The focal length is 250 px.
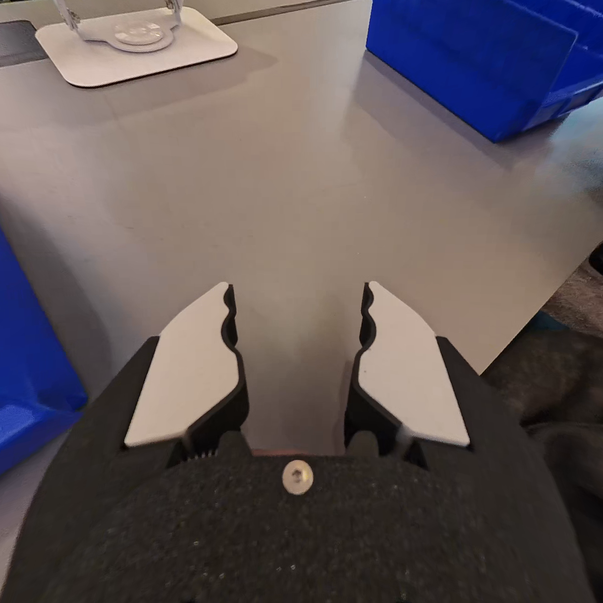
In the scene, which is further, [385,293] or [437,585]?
[385,293]

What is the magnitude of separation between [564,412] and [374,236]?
242 millimetres

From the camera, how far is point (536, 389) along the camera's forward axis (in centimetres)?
24.3

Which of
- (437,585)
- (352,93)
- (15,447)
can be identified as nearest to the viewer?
(437,585)

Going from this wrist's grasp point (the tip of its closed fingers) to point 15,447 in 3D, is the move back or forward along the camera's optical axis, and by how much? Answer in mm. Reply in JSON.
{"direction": "back", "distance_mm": 31}

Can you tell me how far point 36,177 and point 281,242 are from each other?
234mm

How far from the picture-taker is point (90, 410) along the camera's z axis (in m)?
0.065

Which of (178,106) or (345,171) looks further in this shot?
(178,106)

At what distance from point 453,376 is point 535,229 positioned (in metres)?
0.279

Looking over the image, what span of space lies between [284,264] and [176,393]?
156mm

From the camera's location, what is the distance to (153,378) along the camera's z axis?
0.242 feet

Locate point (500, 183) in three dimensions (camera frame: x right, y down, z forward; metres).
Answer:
(0.223, -0.132, 0.283)

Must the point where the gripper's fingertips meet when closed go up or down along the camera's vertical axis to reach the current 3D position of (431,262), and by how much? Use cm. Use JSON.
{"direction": "up", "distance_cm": 2.5}

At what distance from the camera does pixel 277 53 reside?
0.371 meters

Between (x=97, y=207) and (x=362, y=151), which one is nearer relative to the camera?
(x=97, y=207)

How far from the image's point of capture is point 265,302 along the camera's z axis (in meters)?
0.197

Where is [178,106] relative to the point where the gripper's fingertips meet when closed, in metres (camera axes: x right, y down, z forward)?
(-0.143, -0.219, 0.153)

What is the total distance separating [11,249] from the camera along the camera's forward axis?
199 millimetres

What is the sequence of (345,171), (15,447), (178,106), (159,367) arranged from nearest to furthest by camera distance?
(159,367) → (15,447) → (345,171) → (178,106)

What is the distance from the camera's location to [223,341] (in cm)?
8.7

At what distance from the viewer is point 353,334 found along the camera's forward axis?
191 millimetres

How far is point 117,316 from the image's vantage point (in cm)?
18.3

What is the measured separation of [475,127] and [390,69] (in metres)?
0.162

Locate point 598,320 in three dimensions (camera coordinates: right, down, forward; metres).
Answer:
(1.242, 0.081, 1.059)

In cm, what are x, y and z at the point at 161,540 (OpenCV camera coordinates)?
(-2.3, 3.9, 4.1)

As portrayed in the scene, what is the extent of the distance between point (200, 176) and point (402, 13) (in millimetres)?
347

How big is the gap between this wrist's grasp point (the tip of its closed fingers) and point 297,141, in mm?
224
